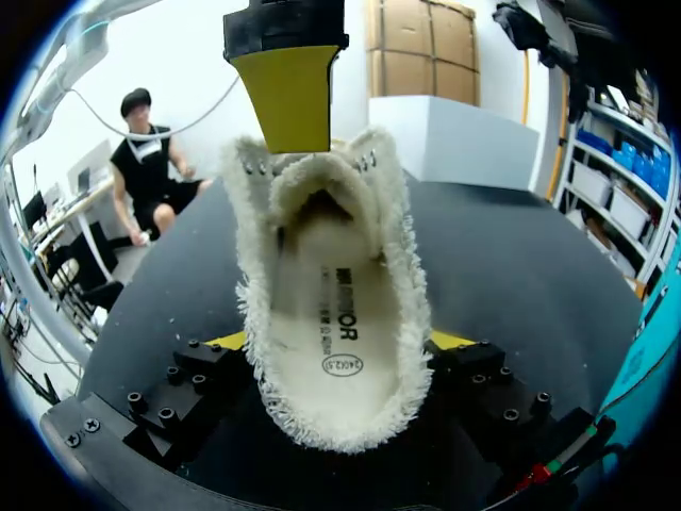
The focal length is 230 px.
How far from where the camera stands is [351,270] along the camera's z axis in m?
0.12

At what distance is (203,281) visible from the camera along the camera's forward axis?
0.16 m

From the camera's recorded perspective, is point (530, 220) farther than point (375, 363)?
Yes

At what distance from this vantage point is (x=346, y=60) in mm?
1037

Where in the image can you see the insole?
(335, 309)

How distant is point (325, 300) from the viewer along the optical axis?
109mm

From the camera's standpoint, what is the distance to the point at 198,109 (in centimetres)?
107.2

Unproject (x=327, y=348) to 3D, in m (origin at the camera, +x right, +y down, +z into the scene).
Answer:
(-0.006, 0.040, 0.089)

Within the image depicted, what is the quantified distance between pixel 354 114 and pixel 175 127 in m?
1.29

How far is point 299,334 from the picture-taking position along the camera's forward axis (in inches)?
3.69

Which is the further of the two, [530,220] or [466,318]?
[530,220]

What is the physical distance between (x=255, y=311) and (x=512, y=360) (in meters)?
0.14

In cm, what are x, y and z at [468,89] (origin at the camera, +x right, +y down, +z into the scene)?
(87.6, -112.1, 106.6)

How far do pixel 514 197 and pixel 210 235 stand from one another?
47.4 centimetres

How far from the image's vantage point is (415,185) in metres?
0.32

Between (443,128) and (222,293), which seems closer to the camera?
(222,293)

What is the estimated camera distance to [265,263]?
0.303 ft

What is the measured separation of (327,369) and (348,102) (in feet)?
4.97
